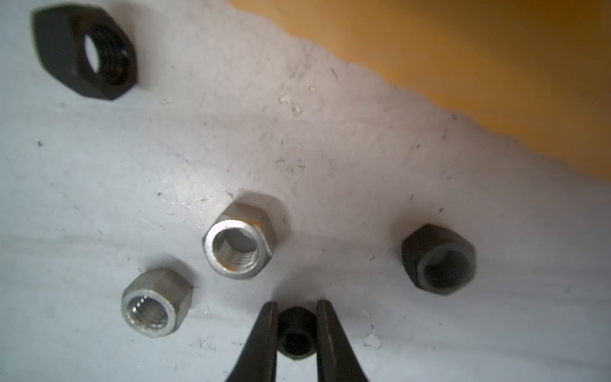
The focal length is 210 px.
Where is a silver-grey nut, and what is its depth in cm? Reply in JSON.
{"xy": [155, 301], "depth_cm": 9.3}
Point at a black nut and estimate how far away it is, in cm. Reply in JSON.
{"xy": [433, 251], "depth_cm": 7.2}
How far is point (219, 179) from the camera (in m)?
0.082
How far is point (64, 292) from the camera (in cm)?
10.3
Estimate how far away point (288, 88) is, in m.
0.071
